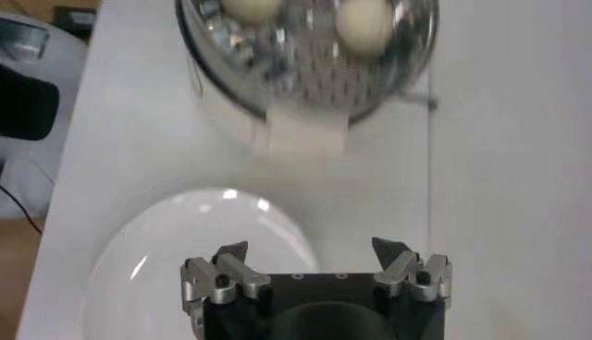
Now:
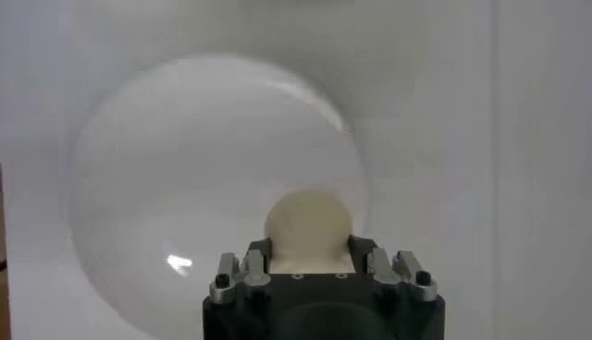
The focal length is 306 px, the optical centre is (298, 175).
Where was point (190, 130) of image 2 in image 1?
[192, 241]
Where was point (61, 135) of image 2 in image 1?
[92, 233]
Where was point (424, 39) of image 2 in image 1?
[377, 188]
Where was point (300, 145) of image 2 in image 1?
[275, 261]
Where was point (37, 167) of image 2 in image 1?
[65, 257]
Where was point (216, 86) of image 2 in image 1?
[219, 210]
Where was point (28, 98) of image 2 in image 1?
[75, 202]
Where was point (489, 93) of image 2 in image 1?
[424, 232]
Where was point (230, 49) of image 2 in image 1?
[234, 182]
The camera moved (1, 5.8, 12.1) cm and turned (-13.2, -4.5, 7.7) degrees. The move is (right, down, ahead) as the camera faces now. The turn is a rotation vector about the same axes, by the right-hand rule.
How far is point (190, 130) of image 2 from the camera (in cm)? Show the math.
Match in image 1: (192, 241)
Lens distortion: small
Corrected for the turn = (192, 241) rotated by (13.2, 4.5, -7.7) degrees = (225, 180)
Disparity in y = 180 - 130 = 50 px
Pixels from centre = 180 - 175 = 5 px
Depth = (focal length × move down - pixels from centre × move ahead) / disparity = (306 × 5.8 - 5 × 12.1) / 50 = (1774.8 - 60.5) / 50 = 1714.3 / 50 = 34.3 cm
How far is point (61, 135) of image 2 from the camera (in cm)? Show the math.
Match in image 1: (92, 233)
Lens distortion: small
Corrected for the turn = (92, 233) rotated by (13.2, 4.5, -7.7) degrees = (134, 185)
Disparity in x = 134 - 61 = 73 px
Pixels from centre = 134 - 298 = -164 px
Depth = (focal length × move right - pixels from centre × move ahead) / disparity = (306 × 1 - (-164) × 12.1) / 73 = (306 - (-1984.4)) / 73 = 2290.4 / 73 = 31.4 cm
